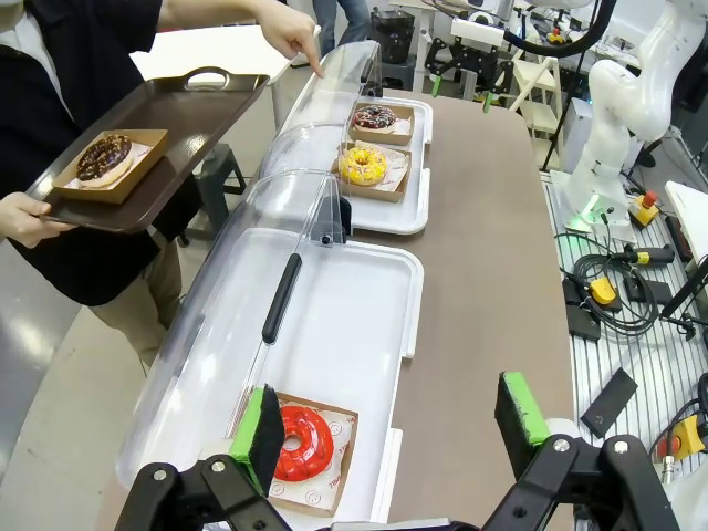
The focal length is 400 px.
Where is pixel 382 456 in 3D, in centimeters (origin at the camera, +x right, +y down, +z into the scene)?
(3.4, 21.6, 43.4)

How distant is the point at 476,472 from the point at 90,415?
150.1 cm

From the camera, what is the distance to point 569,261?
84.7cm

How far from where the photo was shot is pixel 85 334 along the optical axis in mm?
1496

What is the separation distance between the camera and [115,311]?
775 millimetres

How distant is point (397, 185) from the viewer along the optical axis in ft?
2.429

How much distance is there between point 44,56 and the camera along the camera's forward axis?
395 mm

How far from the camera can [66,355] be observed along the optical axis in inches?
56.14

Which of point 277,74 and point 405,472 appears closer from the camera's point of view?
point 405,472

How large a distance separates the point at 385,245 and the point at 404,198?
11.8 centimetres

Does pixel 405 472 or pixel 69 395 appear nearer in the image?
pixel 405 472

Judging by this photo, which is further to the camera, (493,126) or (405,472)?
(493,126)

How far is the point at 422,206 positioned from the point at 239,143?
1921mm

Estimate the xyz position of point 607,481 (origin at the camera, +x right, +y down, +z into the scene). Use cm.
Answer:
(6.6, 5.4, 7.9)

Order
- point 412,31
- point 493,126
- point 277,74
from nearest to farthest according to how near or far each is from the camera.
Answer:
1. point 493,126
2. point 277,74
3. point 412,31

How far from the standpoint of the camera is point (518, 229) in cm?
69.6

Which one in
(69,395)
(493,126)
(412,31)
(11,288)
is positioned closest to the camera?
(493,126)

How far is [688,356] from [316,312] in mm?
850

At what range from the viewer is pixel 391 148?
31.70 inches

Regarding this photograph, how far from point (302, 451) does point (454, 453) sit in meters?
0.188

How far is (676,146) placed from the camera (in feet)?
8.517

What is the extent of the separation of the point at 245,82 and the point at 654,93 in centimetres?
77.6

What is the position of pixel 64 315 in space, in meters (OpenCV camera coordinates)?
(-1.358, 0.211, 1.540)
